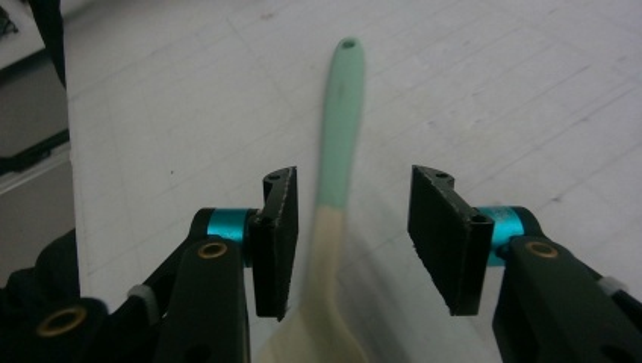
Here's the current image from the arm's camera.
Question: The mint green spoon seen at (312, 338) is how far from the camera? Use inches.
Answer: Depth: 4.4 inches.

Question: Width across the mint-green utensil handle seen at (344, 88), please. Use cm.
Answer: roughly 1.7 centimeters

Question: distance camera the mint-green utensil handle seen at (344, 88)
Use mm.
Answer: 168 millimeters.

